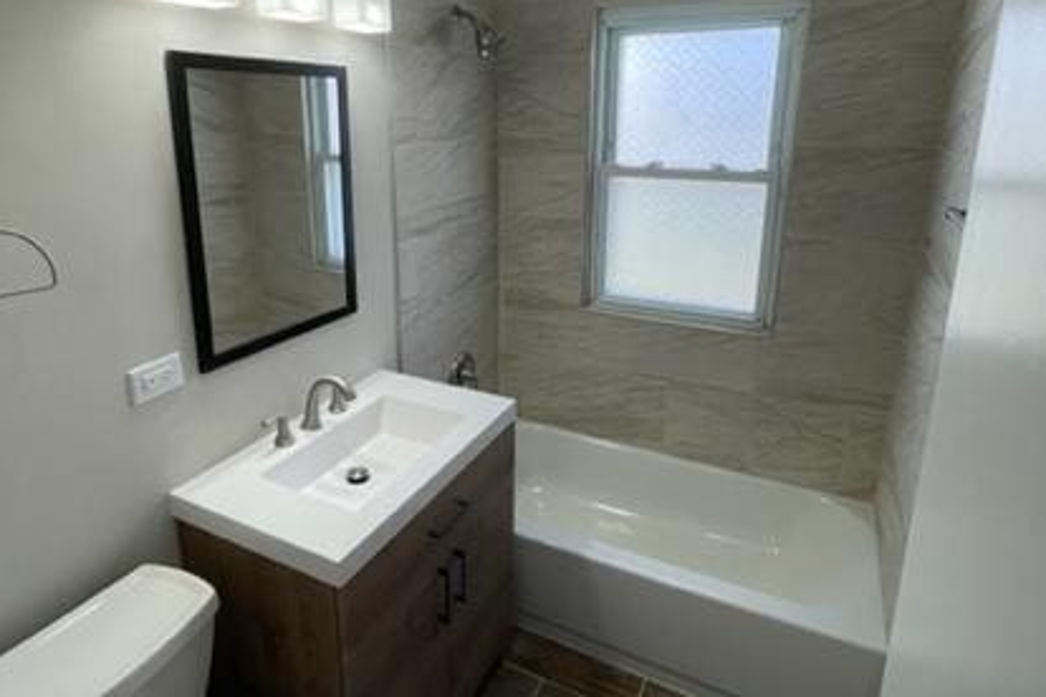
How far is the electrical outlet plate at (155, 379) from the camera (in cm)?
133.8
